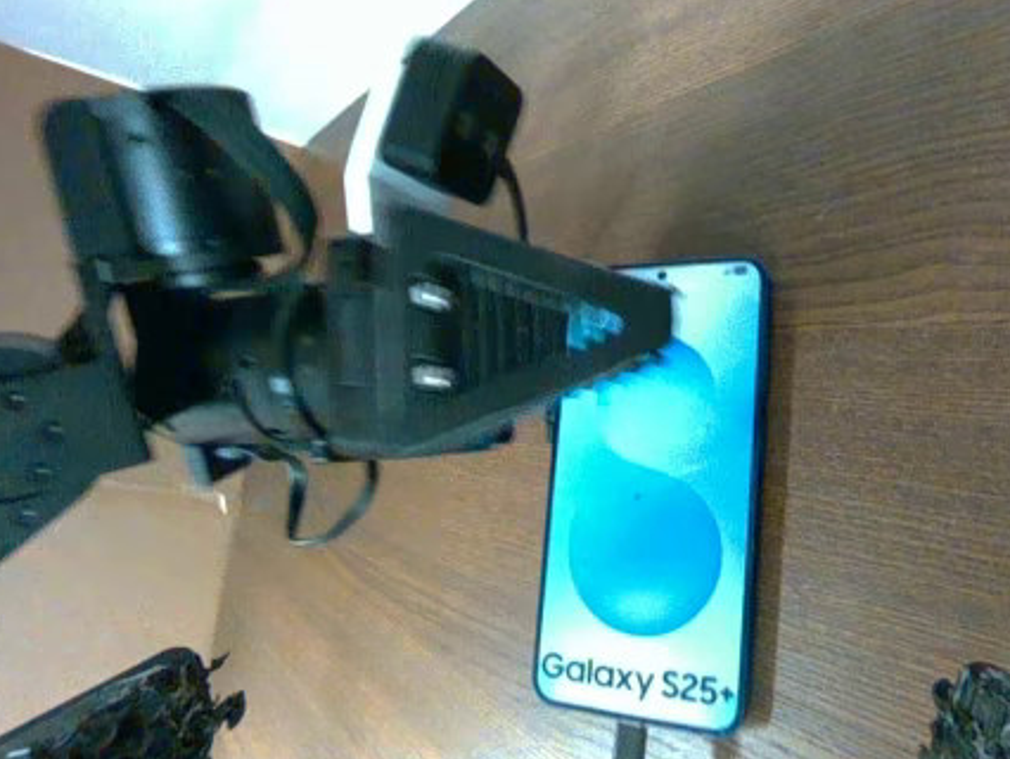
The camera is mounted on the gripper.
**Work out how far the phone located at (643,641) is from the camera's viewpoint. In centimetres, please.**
about 26.7 cm

